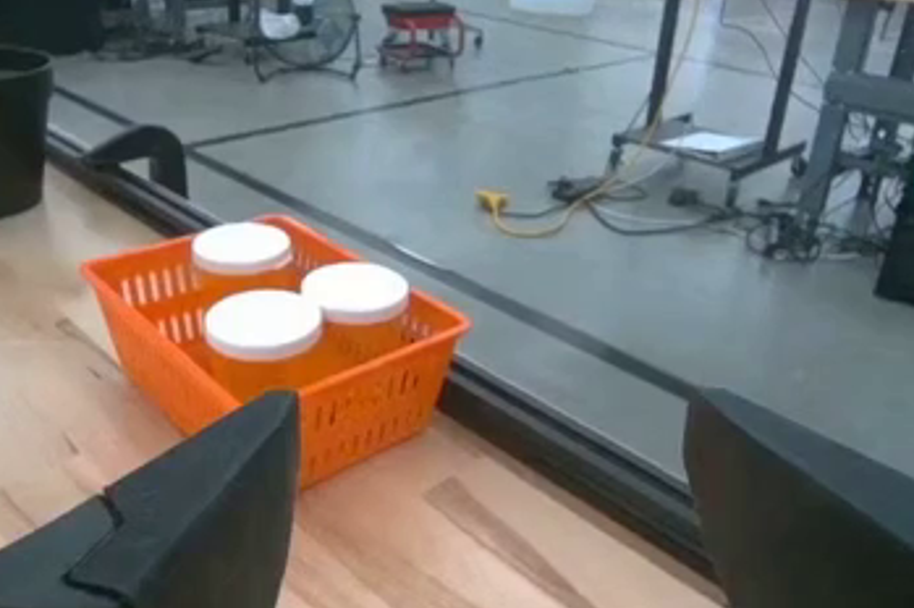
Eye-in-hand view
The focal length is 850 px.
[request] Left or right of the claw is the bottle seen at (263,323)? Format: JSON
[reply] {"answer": "left"}
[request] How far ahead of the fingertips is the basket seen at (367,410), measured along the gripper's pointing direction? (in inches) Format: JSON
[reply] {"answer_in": 8}
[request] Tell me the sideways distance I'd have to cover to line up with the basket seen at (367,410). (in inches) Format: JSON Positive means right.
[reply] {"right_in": -1}
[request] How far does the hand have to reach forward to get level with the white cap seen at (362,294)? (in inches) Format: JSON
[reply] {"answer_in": 9}
